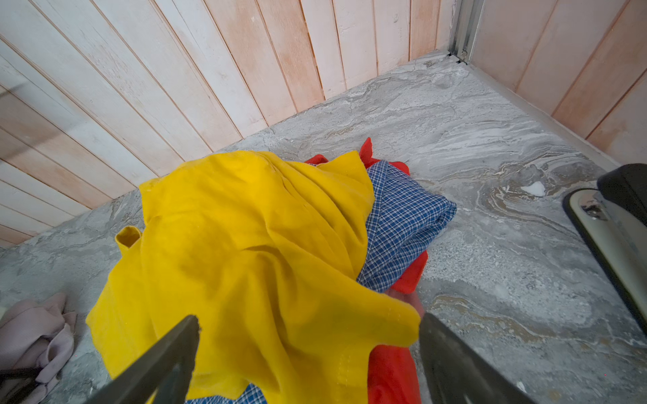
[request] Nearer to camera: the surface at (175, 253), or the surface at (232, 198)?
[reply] The surface at (175, 253)
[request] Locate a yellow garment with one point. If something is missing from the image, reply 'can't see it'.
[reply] (245, 245)
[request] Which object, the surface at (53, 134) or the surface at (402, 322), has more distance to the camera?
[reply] The surface at (53, 134)
